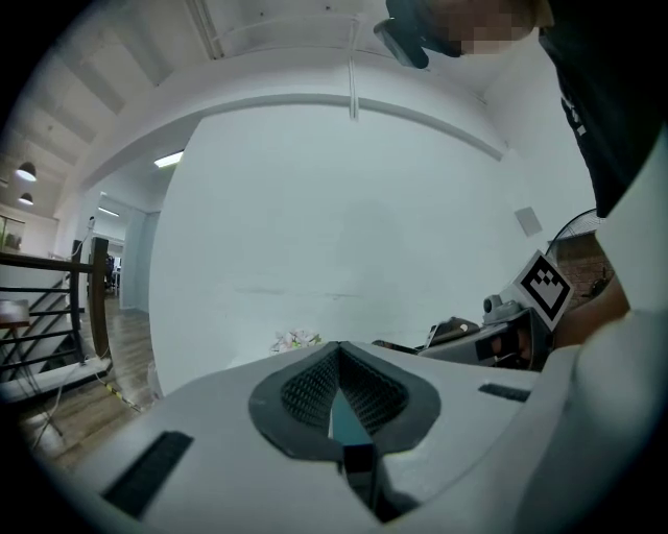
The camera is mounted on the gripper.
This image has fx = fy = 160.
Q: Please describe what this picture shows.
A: A wide-angle view from a gripper shows its dark textured fingers in front of a large white wall, with a person holding another device at the right and a railing by a wooden floor at the left.
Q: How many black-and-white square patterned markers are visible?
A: There is one black-and-white square patterned marker visible.
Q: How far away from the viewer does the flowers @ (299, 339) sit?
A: Approx. 449 mm.
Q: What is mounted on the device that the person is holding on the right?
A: A black-and-white square marker.
